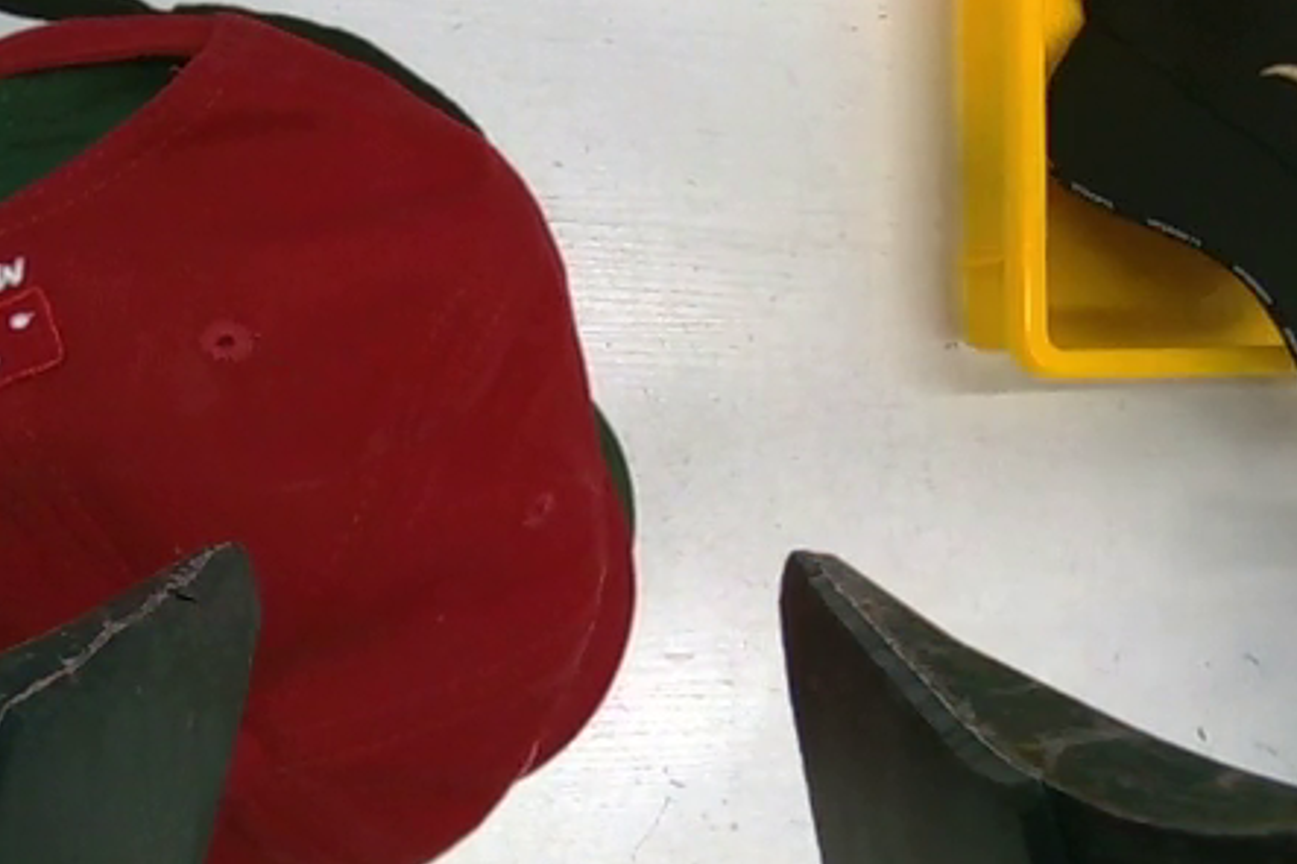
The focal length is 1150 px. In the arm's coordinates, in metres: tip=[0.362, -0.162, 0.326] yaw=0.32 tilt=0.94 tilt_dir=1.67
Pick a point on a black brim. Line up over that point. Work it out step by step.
Black brim: pixel (1140, 144)
Where the gripper would land: (422, 545)
Offset right in the picture ~ 0.332 m
Offset up in the picture ~ 0.152 m
Picture right, in the arm's axes = (cos(yaw), sin(yaw)) = (cos(0.32), sin(0.32)) = (0.949, 0.315)
Picture up, in the arm's axes = (-sin(yaw), cos(yaw)) = (-0.315, 0.949)
Move = offset right * picture right + offset up * picture up = 0.332 * (0.949, 0.315) + 0.152 * (-0.315, 0.949) = (0.267, 0.249) m
Goal = tip + move = (0.362, -0.162) + (0.267, 0.249) = (0.629, 0.087) m
Distance to move = sqrt(0.267**2 + 0.249**2) = 0.365 m
Lined up before moving (within 0.02 m)? 0.365 >= 0.02, so no
